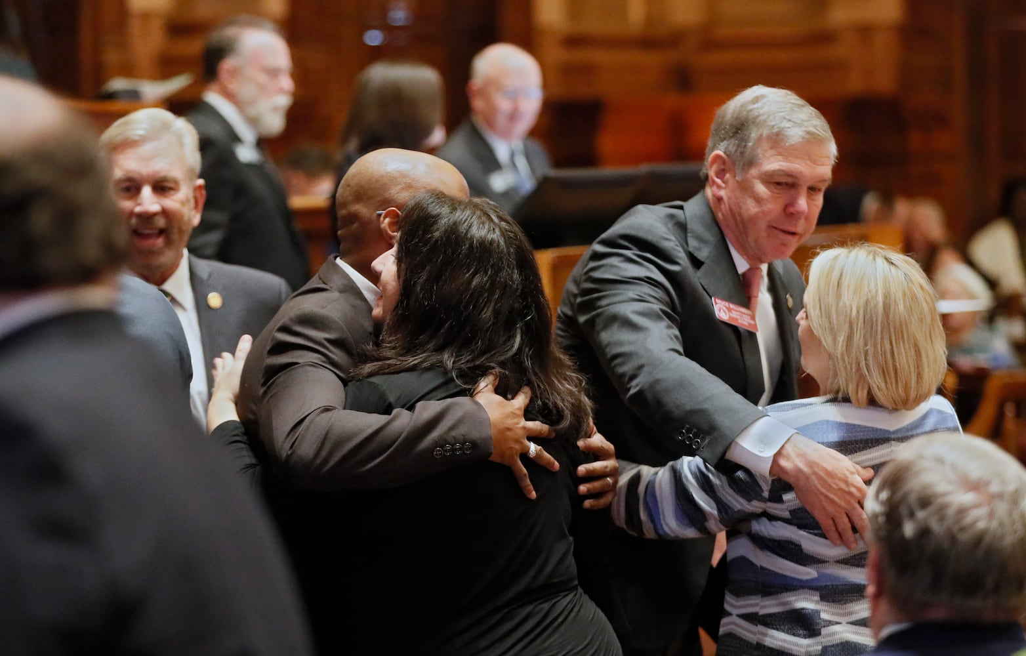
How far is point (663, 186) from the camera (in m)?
7.11
